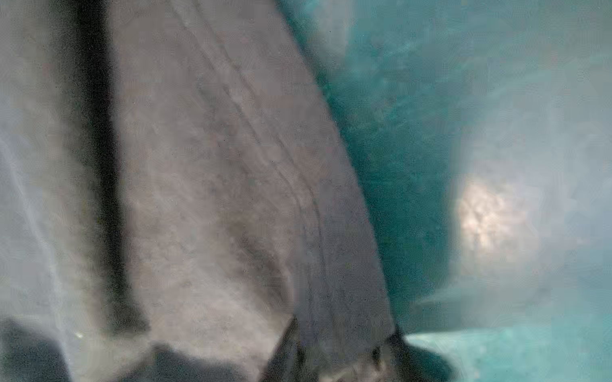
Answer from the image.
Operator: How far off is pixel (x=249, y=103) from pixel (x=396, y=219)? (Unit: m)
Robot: About 0.050 m.
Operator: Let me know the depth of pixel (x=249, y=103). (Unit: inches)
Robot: About 2.7 in.
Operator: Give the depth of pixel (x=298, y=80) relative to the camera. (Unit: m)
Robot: About 0.066 m.
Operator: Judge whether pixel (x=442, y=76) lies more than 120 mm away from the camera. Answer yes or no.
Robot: No.
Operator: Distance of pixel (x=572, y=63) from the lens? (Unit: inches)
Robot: About 2.1 in.
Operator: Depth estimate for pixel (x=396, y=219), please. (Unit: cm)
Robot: About 7.7 cm.
